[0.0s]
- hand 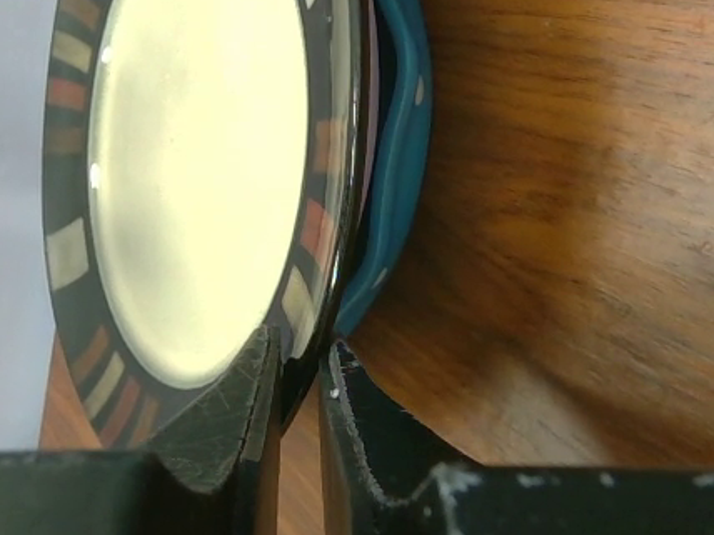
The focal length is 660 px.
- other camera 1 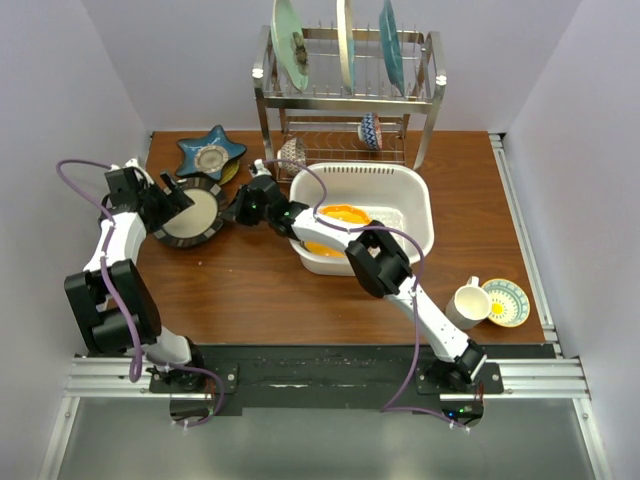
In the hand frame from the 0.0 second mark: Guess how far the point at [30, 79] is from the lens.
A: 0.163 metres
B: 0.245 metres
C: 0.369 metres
C
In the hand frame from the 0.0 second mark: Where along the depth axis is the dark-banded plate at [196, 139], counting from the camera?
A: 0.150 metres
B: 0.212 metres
B
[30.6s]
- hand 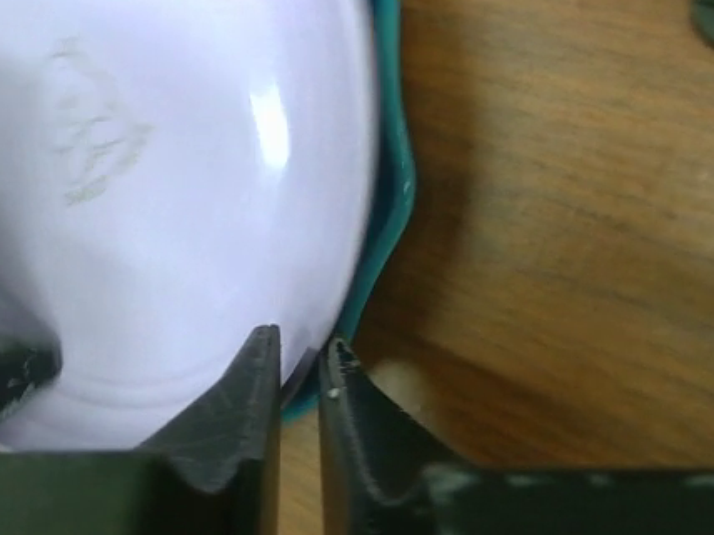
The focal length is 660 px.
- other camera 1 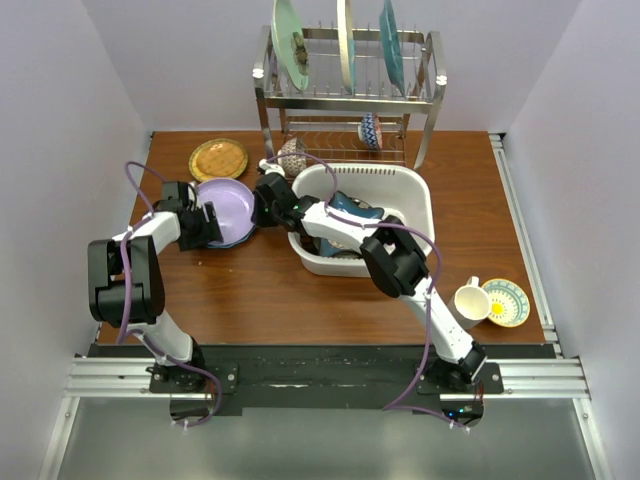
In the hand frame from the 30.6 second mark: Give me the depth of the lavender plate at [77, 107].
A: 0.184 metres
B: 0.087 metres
A
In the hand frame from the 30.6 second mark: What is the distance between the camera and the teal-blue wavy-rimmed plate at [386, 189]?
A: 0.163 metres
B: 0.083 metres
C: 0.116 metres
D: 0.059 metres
A
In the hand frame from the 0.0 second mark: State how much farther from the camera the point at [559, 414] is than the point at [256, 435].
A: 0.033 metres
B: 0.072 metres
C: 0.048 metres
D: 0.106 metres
B
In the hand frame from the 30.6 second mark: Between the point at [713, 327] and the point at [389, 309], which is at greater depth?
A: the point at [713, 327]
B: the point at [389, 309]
B
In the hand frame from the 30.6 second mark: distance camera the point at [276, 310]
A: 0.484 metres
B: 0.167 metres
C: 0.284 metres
B
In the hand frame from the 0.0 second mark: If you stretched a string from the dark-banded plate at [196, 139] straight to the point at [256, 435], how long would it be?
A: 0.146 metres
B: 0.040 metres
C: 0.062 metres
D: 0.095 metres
A
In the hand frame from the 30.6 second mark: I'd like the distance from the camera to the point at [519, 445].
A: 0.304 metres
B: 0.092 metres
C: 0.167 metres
C
